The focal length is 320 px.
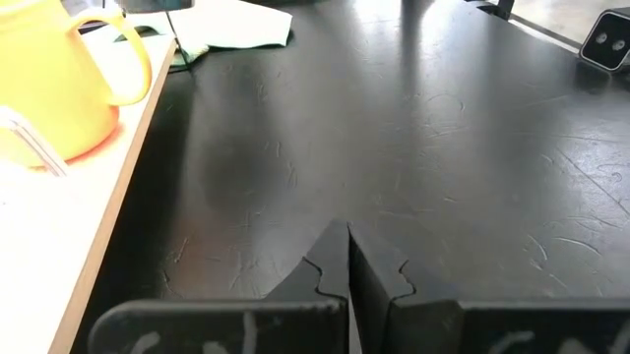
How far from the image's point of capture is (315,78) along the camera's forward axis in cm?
35.4

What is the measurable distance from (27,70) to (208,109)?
0.166m

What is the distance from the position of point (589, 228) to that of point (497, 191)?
51 mm

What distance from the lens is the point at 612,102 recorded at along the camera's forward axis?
0.261m

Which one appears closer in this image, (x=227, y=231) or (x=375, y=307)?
(x=375, y=307)

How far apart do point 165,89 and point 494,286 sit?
37.5 cm

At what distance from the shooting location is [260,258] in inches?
7.60

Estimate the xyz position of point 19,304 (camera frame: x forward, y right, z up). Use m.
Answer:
(0.135, -0.127, -0.053)

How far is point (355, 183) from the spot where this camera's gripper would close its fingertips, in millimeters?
123

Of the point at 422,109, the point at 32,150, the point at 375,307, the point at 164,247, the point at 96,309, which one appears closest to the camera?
the point at 375,307

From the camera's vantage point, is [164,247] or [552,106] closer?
[164,247]

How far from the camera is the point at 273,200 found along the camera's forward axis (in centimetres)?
22.6

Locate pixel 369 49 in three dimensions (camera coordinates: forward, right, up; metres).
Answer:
(0.392, 0.064, 0.162)

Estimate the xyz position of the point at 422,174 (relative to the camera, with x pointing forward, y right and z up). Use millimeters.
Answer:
(229, 76, 4)

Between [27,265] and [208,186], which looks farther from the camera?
[208,186]

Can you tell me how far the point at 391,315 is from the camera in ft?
0.197

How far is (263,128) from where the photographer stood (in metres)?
0.293

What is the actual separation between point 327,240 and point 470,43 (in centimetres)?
38.3

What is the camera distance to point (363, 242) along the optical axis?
0.085 meters

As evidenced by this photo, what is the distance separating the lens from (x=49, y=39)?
174mm

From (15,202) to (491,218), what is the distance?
285 mm

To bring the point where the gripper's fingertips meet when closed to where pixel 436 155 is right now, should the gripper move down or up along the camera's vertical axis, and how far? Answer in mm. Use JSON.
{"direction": "up", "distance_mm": 38}

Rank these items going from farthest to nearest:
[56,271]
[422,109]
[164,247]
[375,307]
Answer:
[422,109] → [164,247] → [56,271] → [375,307]

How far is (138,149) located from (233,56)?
0.773 feet

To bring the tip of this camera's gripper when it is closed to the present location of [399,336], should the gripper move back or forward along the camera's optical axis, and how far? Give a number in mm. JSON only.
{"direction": "back", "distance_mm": 53}

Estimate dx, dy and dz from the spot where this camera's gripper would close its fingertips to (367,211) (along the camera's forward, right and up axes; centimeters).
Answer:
(10.0, 2.3, -0.2)

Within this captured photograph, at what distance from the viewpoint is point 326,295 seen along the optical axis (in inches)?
2.30
